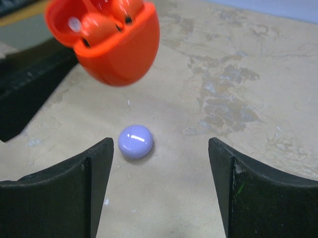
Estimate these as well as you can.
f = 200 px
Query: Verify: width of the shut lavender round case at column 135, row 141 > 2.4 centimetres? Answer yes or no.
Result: yes
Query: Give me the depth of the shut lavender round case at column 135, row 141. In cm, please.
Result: 26.9 centimetres
